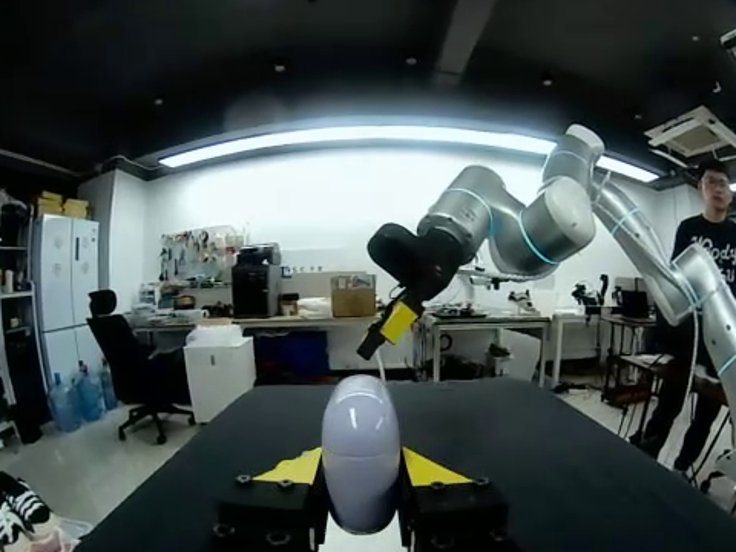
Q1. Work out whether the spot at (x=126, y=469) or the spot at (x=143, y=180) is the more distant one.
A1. spot at (x=143, y=180)

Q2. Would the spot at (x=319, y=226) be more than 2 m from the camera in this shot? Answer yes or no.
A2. yes

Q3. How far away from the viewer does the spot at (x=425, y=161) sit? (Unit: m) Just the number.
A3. 3.23

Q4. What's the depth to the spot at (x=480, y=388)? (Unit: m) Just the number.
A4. 0.67

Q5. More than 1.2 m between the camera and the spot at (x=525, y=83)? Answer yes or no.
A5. yes

